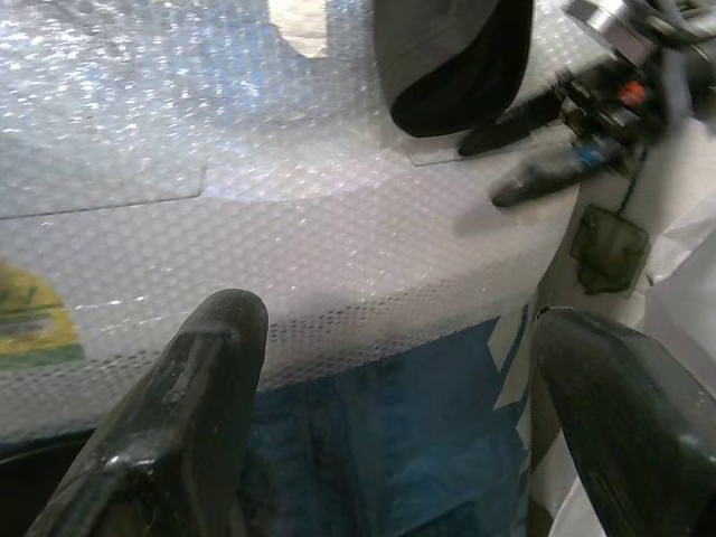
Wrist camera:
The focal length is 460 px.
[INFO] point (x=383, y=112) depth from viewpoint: 30 cm
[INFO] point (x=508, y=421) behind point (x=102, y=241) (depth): 27 cm
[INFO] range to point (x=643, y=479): 7 cm
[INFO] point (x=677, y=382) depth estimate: 7 cm
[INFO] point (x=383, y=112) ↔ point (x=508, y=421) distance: 40 cm
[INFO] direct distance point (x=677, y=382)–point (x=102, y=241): 28 cm
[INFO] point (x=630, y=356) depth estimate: 7 cm
